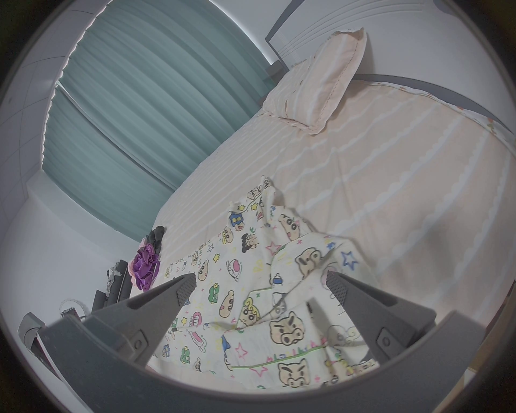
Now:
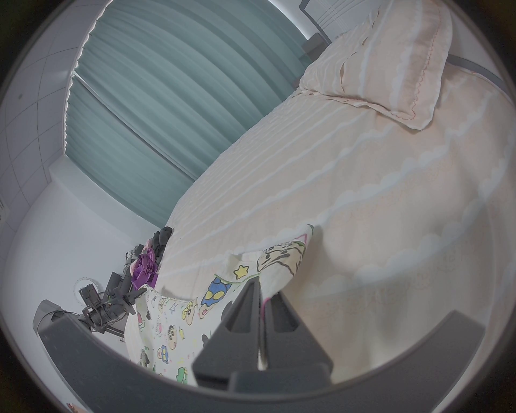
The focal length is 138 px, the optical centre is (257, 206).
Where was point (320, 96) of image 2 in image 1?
[275, 118]
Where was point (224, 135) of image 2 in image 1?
[199, 147]
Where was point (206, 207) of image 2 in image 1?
[200, 198]
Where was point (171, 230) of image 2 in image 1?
[163, 228]
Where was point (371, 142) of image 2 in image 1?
[293, 144]
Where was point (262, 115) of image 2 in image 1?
[234, 129]
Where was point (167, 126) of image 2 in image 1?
[148, 140]
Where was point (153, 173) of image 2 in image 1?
[132, 185]
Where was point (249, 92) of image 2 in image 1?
[221, 110]
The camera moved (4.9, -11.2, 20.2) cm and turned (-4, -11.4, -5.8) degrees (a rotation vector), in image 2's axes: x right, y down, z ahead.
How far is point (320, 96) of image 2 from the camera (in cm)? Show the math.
Match in image 1: (275, 118)
Lens distortion: too large to triangulate
Depth ~ 35.2 cm
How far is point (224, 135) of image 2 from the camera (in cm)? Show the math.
Match in image 1: (199, 147)
Lens distortion: too large to triangulate
Depth ~ 122.8 cm
